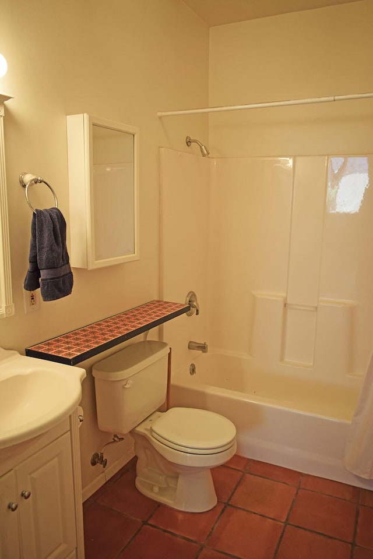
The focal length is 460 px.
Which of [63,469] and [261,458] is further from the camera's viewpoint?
[261,458]

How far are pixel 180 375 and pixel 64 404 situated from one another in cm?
159

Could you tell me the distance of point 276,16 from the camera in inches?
117

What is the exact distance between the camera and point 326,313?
302 cm

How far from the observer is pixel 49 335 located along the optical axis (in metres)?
1.95

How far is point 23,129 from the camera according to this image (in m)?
1.73

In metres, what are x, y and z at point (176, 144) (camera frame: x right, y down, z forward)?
(-0.06, -0.84, 2.83)

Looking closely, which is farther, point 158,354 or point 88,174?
point 158,354

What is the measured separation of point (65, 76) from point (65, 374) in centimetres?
123

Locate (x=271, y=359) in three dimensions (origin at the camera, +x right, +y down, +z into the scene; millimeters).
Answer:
(596, 563, 3209)

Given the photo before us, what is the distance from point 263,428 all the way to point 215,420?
438 millimetres

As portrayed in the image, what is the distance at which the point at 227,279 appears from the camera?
3330 millimetres

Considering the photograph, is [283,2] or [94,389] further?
[283,2]

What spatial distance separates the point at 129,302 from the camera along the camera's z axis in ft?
8.13

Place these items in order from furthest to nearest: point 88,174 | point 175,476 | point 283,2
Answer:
point 283,2 > point 175,476 > point 88,174

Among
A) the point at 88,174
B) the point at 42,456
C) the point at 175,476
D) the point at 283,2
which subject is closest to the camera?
the point at 42,456

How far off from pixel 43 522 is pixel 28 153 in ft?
4.34

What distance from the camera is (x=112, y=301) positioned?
2.33 metres

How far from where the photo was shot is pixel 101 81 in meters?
2.12

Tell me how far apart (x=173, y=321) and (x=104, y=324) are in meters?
0.77

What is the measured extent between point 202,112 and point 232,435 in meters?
1.68

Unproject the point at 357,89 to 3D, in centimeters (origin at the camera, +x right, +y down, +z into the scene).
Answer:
(107, -119, 286)

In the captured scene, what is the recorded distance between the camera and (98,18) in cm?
206
